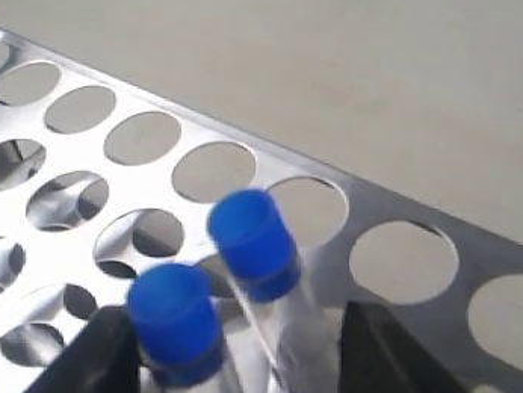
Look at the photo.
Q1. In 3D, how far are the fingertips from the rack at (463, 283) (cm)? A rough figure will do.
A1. The straight-line distance between the gripper tips and the rack at (463, 283) is 5 centimetres.

